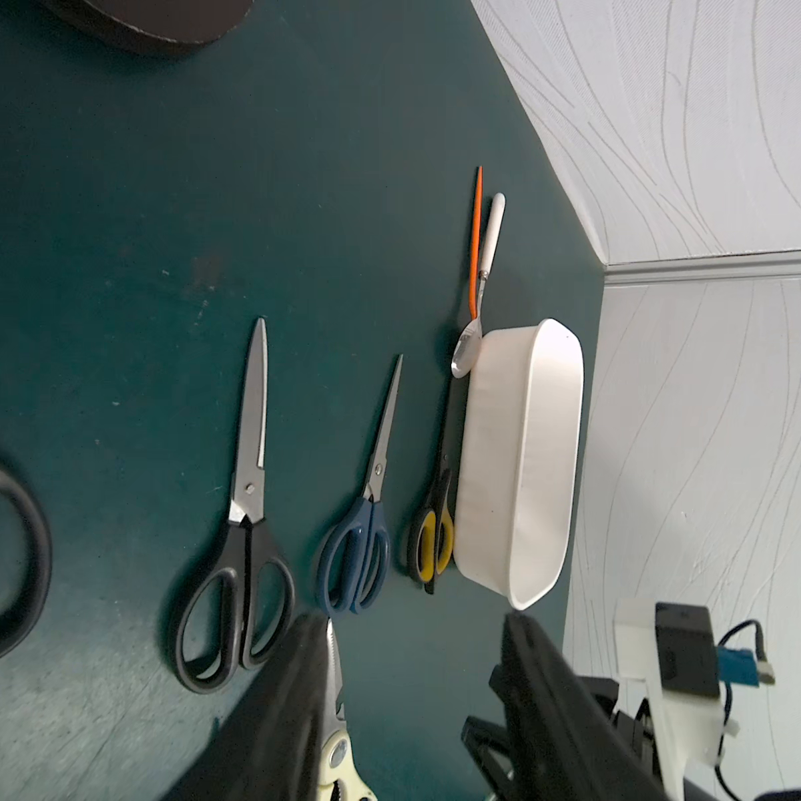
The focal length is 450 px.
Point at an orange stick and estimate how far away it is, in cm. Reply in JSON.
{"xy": [475, 307], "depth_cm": 40.1}
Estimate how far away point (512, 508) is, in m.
0.365
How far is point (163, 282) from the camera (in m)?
0.191
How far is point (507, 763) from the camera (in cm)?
27.9
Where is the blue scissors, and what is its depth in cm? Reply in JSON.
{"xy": [360, 535], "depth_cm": 29.4}
